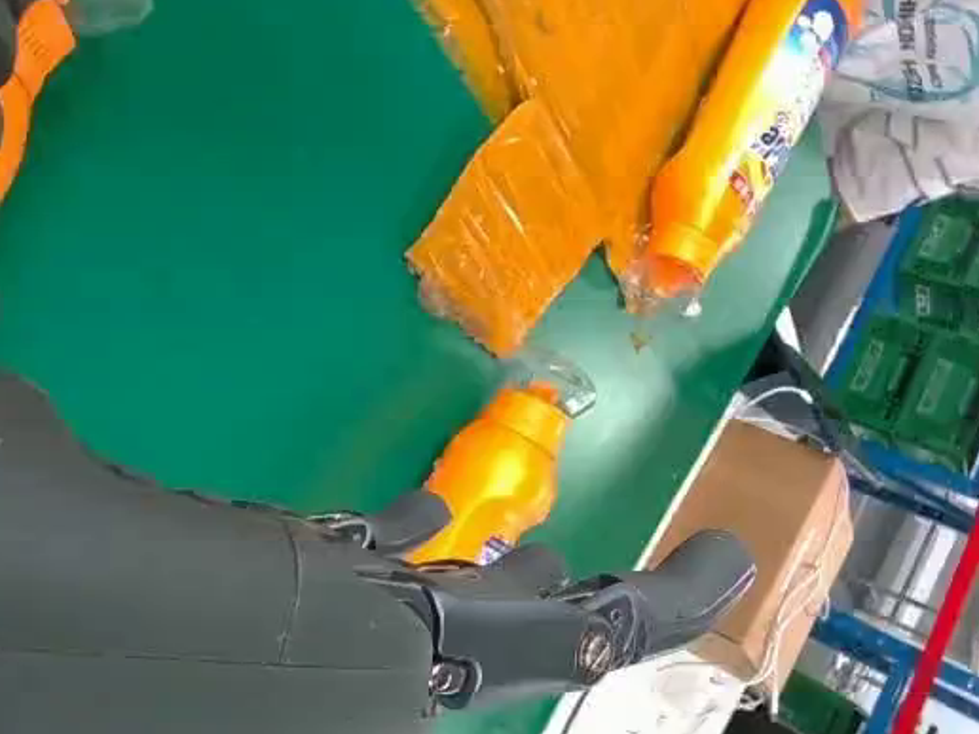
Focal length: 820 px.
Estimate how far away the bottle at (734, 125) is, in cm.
60.2
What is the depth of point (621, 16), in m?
0.515
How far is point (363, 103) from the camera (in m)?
0.394
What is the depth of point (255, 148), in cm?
35.6
